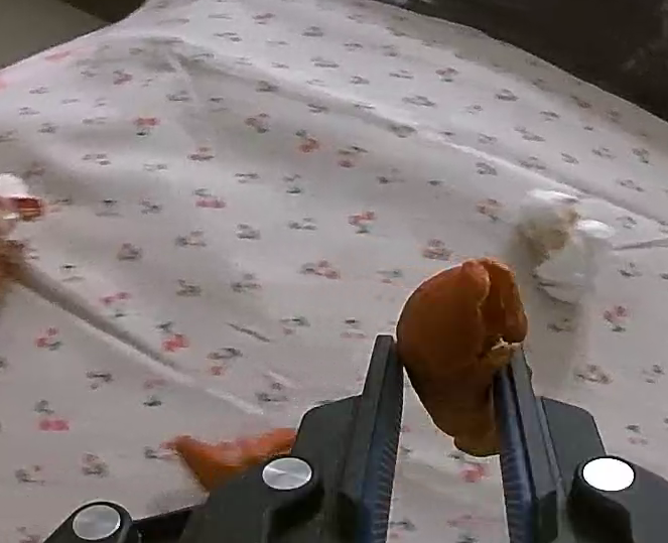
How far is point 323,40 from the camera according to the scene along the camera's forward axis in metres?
0.448

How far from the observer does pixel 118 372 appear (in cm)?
28.9

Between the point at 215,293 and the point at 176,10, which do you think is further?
the point at 176,10

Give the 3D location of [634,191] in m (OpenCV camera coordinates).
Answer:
(0.199, -0.051, 0.379)

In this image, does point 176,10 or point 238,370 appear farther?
point 176,10

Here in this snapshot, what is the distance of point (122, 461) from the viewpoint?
26.3 cm

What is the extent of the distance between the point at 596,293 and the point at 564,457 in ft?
0.903

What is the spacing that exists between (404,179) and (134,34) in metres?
0.256

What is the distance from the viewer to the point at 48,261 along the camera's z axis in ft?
1.039

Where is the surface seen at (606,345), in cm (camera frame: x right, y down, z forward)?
(14.5, 4.2, 31.3)

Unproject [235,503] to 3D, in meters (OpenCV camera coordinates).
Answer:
(-0.013, 0.029, 0.075)

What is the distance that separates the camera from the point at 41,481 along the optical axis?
0.252 metres

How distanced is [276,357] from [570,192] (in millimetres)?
210

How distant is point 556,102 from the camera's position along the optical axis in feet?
1.400

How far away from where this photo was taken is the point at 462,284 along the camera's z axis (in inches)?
4.24

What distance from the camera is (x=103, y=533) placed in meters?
0.069

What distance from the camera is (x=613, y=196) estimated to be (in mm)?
373

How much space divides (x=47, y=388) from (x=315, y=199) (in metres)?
0.184

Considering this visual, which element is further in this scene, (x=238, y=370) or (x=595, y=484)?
(x=238, y=370)

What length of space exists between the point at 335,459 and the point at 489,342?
0.118 ft

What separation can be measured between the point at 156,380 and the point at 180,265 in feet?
0.214

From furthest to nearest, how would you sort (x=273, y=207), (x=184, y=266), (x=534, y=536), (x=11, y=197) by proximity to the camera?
(x=273, y=207) → (x=184, y=266) → (x=11, y=197) → (x=534, y=536)

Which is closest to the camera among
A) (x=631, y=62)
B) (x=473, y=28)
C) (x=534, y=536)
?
(x=534, y=536)
